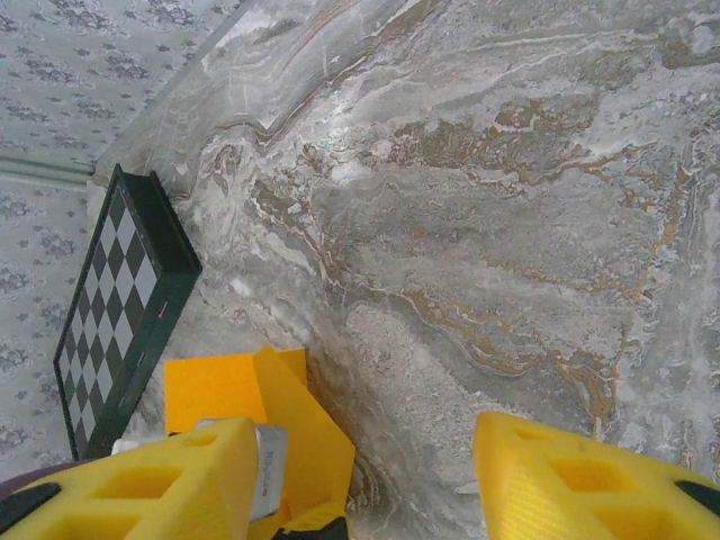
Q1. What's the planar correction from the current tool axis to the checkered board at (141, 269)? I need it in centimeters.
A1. It's 22.4 centimeters left and 11.7 centimeters down.

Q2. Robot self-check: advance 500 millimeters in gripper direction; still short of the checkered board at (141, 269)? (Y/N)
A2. N.

